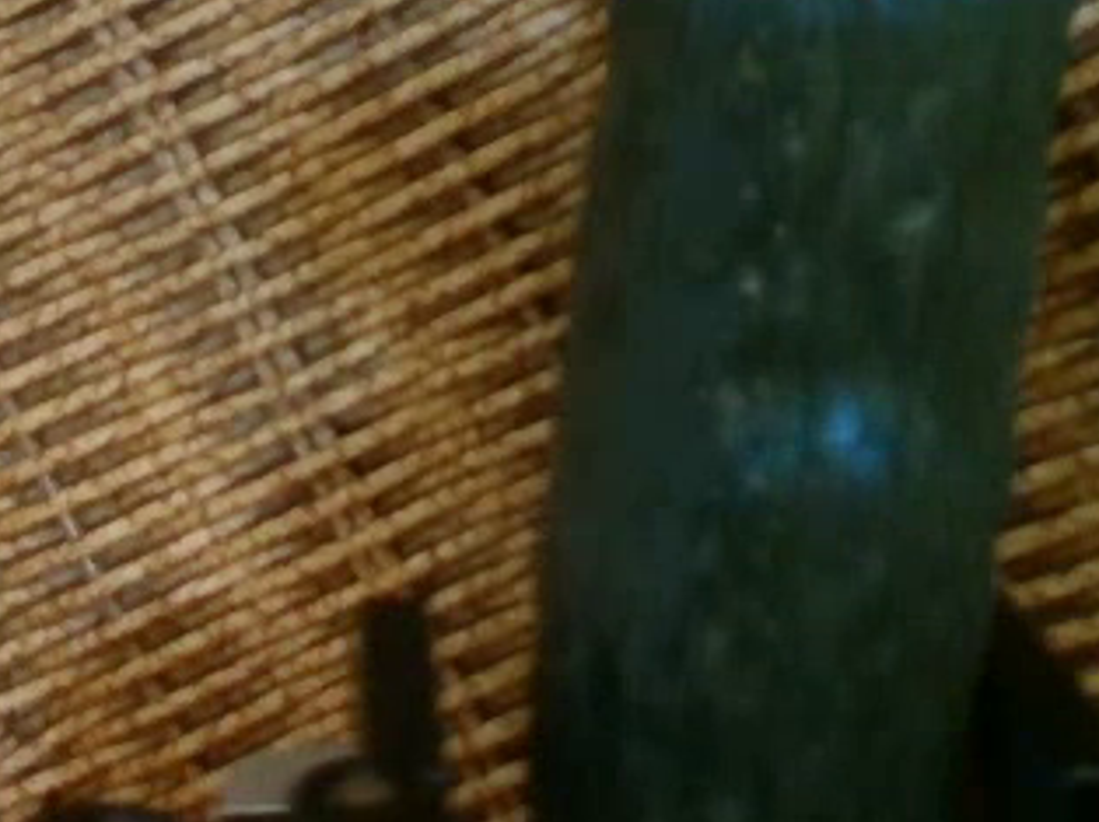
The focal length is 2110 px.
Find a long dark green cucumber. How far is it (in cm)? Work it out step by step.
Pixel: (852, 201)
Opposite edges: (582, 221), (1037, 283)
Size in pixels = sqrt((1037 - 582)^2 + (283 - 221)^2) = 459 px
Actual size: about 3.9 cm
Distance from the camera = focal length * actual size / size in pixels = 2110 * 3.9 / 459 = 17.9 cm
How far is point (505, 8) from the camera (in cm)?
22.4
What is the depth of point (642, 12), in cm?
18.4
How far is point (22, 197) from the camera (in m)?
0.25
